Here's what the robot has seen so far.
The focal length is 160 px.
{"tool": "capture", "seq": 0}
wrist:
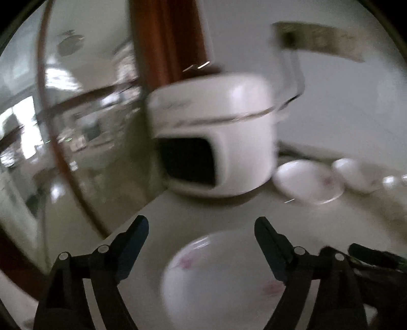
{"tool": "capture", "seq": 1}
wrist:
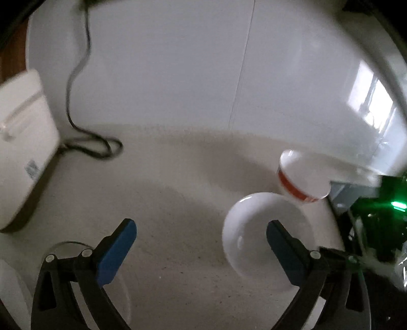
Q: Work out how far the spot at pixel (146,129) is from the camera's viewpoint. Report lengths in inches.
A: 11.6 in
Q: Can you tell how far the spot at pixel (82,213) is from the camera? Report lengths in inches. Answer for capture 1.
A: 6.9 in
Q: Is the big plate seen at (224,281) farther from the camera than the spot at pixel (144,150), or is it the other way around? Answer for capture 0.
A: the spot at pixel (144,150)
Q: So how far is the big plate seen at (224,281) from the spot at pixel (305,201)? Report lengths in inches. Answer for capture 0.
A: 8.2 in
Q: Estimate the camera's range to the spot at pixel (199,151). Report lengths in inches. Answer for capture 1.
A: 11.9 in
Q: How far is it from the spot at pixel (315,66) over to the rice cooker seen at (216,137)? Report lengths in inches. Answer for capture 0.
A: 13.7 in
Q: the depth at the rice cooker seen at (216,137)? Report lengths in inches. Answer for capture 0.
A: 6.8 in
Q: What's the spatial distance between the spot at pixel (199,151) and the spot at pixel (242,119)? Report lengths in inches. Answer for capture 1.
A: 4.2 in
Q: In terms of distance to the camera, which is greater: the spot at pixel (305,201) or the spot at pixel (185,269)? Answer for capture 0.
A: the spot at pixel (305,201)
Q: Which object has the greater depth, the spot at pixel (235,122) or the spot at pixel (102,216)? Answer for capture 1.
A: the spot at pixel (235,122)
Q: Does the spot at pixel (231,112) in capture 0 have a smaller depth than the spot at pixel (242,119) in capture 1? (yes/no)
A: yes
